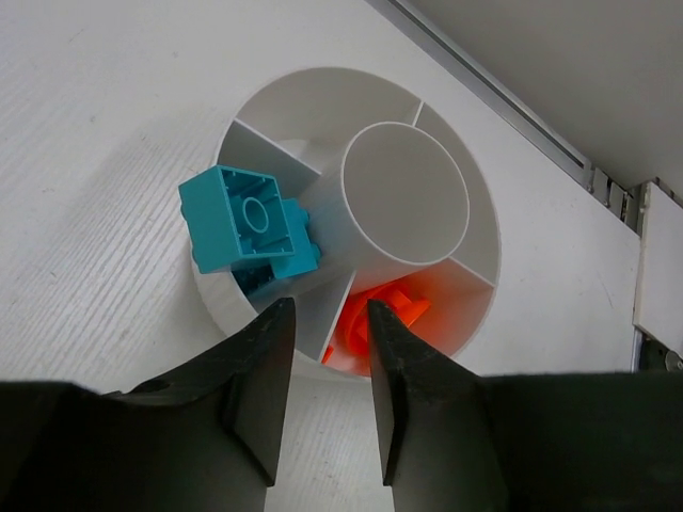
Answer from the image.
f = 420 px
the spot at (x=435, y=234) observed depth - 18.4 centimetres.
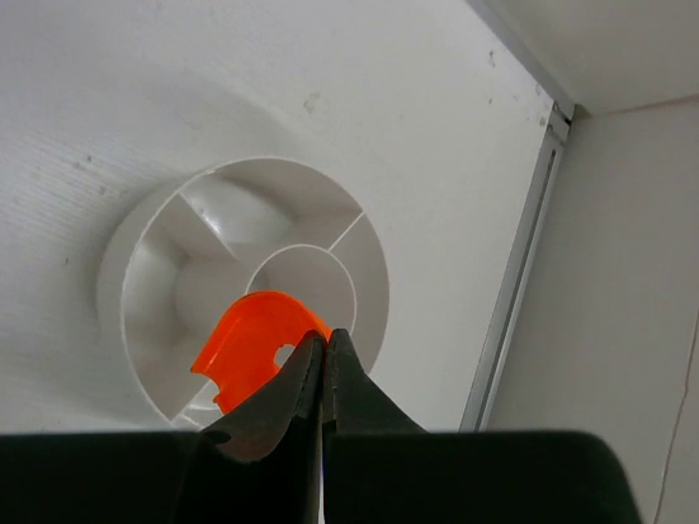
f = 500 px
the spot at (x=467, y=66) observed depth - 47.0 centimetres.
